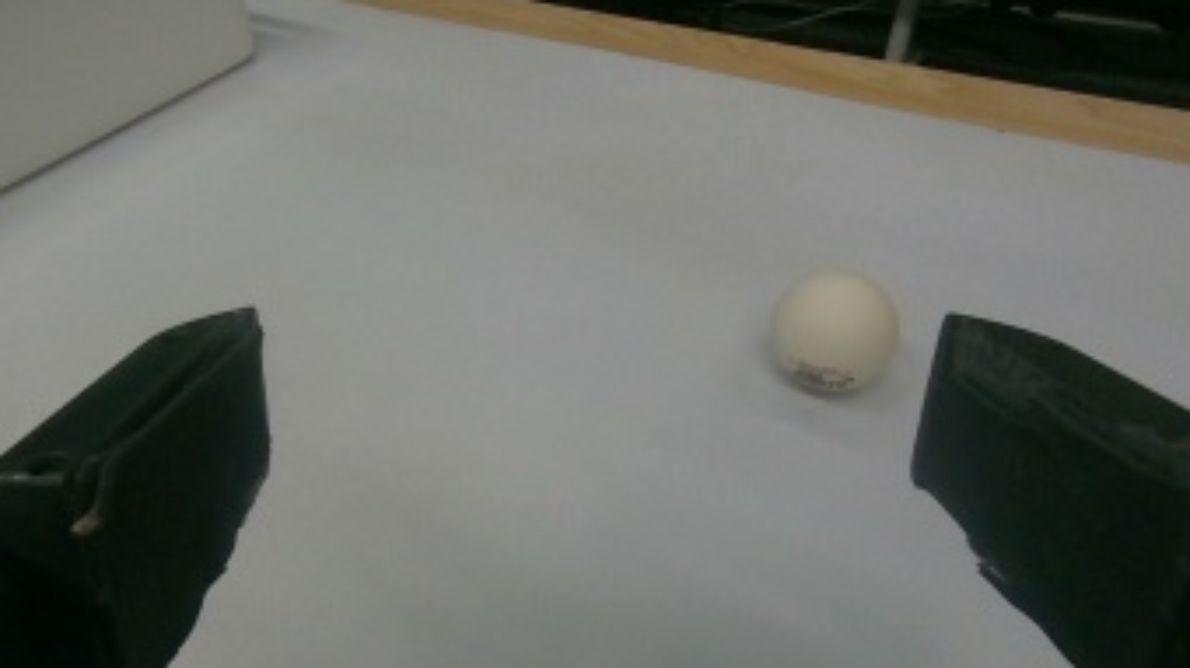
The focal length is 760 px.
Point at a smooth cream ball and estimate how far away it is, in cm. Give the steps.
Location: (838, 323)
Edges: (779, 359), (891, 302)
Span in the image = sqrt((891 - 779)^2 + (359 - 302)^2) = 126 px
Actual span: about 3.8 cm
Distance = focal length * actual span / span in the image = 760 * 3.8 / 126 = 22.9 cm
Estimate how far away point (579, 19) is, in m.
0.554
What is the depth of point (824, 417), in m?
0.249
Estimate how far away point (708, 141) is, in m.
0.380
